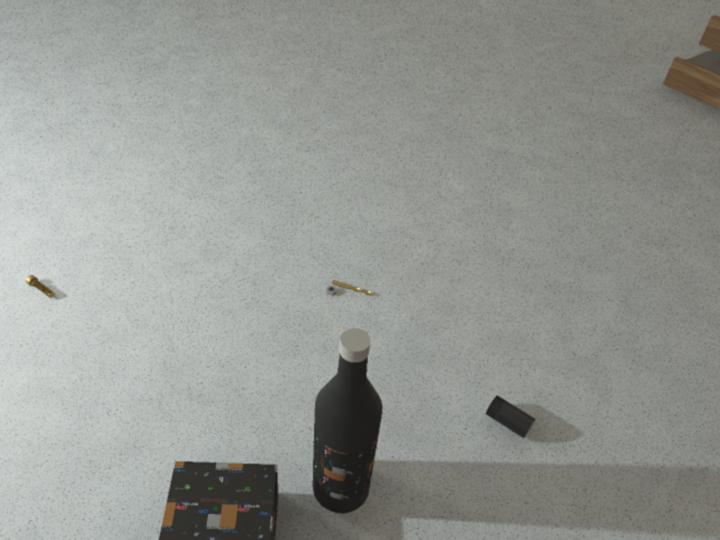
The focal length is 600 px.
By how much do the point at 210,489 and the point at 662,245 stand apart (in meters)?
0.965

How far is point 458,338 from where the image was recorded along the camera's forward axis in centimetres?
100.6

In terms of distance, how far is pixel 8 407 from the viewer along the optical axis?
33.22 inches

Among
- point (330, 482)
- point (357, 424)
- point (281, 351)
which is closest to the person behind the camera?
point (357, 424)

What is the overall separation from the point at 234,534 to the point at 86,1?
6.332 feet

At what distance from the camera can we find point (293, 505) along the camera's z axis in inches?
30.59

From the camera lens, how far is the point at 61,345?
0.931 meters

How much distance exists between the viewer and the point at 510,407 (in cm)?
87.5

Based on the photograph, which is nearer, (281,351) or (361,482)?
(361,482)

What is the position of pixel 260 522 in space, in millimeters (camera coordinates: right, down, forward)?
(-114, 289, 683)

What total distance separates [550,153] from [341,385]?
1.008m

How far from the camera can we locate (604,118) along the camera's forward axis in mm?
1572

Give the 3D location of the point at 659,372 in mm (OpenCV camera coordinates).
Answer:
(468, 161, 984)

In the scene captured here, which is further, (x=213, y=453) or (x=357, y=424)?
(x=213, y=453)

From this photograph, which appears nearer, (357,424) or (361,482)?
(357,424)

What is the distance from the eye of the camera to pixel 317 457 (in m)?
0.713

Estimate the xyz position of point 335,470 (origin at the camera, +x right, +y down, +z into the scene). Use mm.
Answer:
(-28, 234, 702)

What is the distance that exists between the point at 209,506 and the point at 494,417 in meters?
0.417

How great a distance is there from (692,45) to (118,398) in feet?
6.405

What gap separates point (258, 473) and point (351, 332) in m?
0.250

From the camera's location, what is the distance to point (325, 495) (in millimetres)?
754

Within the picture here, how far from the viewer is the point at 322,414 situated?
0.654 m

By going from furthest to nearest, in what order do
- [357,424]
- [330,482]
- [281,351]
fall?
[281,351] > [330,482] > [357,424]
